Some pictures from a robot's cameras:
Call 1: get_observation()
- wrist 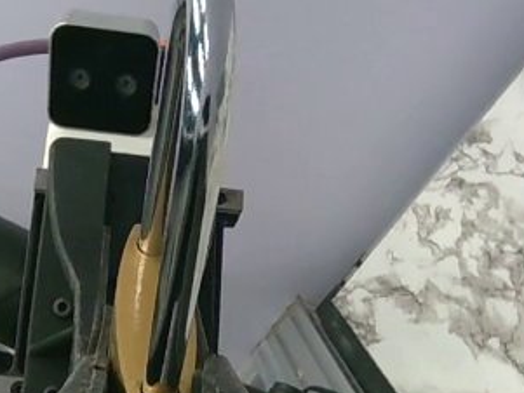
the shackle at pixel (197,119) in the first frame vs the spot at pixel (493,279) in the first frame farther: the spot at pixel (493,279) in the first frame
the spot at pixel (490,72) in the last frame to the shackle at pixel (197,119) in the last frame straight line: 0.739 metres
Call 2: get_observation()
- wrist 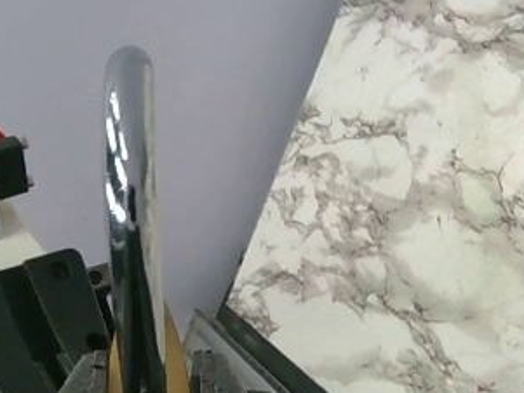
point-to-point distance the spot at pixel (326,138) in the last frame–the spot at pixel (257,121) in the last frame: 0.124 metres
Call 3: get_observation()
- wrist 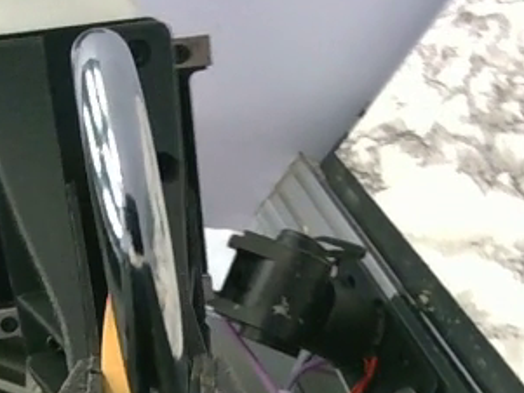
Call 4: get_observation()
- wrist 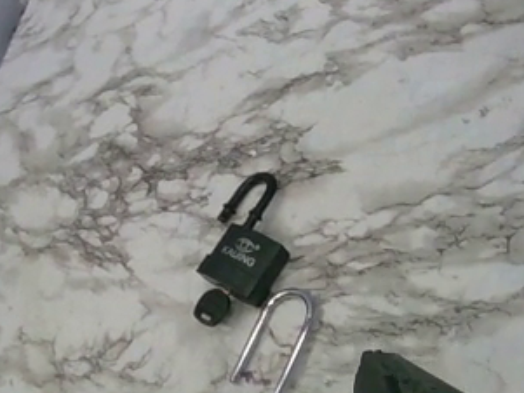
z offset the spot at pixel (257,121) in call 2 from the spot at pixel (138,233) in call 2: 0.691 metres
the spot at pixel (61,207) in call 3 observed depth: 0.174 metres
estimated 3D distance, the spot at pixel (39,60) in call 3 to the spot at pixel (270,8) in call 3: 0.577 metres
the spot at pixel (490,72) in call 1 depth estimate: 0.782 metres
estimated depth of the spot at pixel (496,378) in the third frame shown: 0.474 metres
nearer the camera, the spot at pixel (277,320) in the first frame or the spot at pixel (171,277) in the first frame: the spot at pixel (171,277) in the first frame
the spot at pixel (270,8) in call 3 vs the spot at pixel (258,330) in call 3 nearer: the spot at pixel (258,330) in call 3
